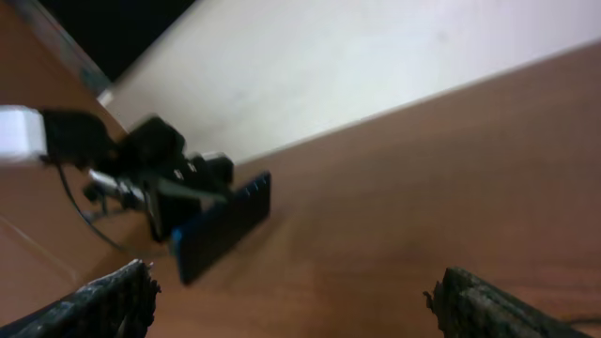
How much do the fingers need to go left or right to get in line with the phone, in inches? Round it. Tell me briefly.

It comes to 4 in to the left.

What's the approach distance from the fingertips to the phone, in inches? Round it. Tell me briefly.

7 in from the fingertips.

